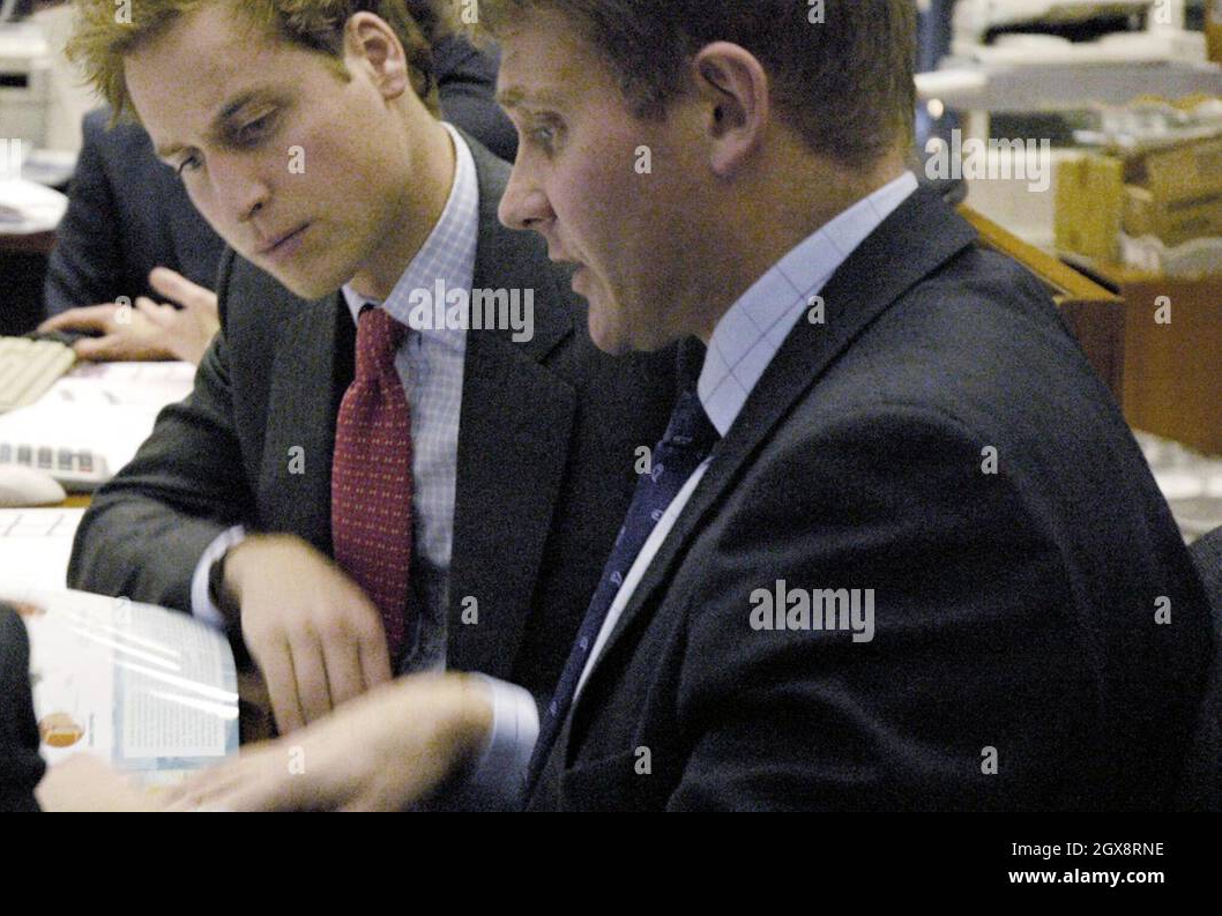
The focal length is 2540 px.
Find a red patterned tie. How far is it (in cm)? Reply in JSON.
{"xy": [375, 474], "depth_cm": 169.5}
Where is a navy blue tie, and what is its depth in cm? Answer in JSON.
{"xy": [627, 546], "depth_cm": 138.2}
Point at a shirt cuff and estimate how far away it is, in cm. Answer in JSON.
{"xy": [505, 744], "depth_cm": 149.3}
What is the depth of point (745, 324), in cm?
134.3
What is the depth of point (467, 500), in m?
1.64
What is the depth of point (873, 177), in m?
1.35
